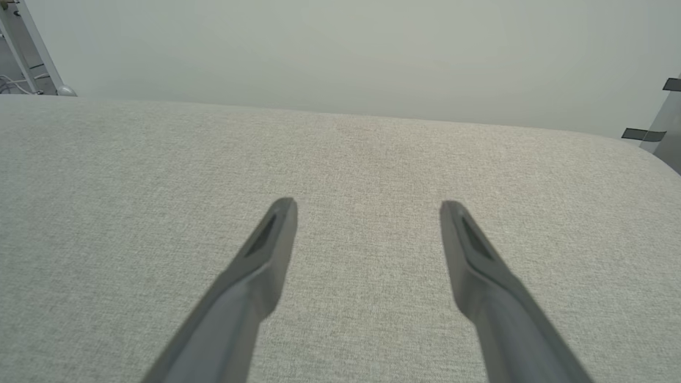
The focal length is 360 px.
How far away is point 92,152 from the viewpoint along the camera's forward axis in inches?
14.90

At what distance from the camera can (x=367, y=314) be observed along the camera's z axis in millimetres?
241

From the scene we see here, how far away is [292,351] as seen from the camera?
223 millimetres

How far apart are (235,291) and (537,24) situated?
1.984ft

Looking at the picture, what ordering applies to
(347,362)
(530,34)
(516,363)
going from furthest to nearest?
1. (530,34)
2. (347,362)
3. (516,363)

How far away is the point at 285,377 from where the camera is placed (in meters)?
0.213

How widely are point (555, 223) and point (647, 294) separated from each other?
8.2 cm

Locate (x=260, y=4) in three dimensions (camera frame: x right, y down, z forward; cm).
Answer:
(-13.5, -31.4, 59.4)

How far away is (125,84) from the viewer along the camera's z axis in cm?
76.9

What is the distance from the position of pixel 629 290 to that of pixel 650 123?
47.9cm

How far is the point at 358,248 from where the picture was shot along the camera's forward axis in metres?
0.281

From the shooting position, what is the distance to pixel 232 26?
63.1 centimetres

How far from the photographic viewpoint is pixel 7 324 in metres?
0.236

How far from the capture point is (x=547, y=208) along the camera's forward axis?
1.059 ft

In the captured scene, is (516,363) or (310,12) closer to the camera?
(516,363)

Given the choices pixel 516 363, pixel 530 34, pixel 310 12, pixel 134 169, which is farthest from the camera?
pixel 310 12

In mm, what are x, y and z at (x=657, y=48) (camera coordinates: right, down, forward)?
(473, -213, 494)

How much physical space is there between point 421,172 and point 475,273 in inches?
11.32

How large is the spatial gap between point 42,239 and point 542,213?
41.7cm

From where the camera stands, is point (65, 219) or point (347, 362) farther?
point (65, 219)

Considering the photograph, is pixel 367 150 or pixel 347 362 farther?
pixel 367 150

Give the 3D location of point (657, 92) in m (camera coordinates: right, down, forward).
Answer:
(0.505, -0.158, 0.535)

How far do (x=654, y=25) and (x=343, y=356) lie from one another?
61.8cm
